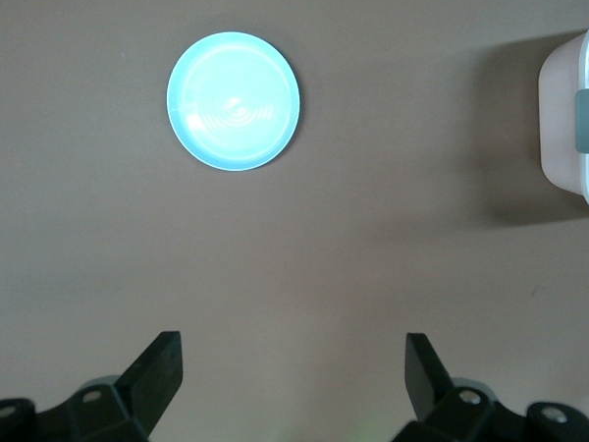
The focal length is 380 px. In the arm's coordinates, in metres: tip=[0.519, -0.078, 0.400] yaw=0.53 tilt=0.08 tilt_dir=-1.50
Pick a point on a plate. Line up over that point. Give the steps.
Plate: pixel (232, 97)
Spot straight below the gripper: (320, 208)
Error right in the image ≈ -0.120 m
Error up in the image ≈ 0.162 m
Image right, in the arm's axes = (cos(yaw), sin(yaw)) = (cos(0.53), sin(0.53)) = (0.863, 0.506)
Image up, in the arm's axes = (-sin(yaw), cos(yaw)) = (-0.506, 0.863)
Move = error right × image right + error up × image up = -0.120 × (0.863, 0.506) + 0.162 × (-0.506, 0.863) = (-0.186, 0.079) m
Goal = tip + move = (0.519, -0.078) + (-0.186, 0.079) = (0.333, 0.001) m
Distance to move = √((-0.186)² + 0.079²) = 0.202 m
Lined up before the move (within 0.02 m)? 0.202 ≥ 0.02, so no
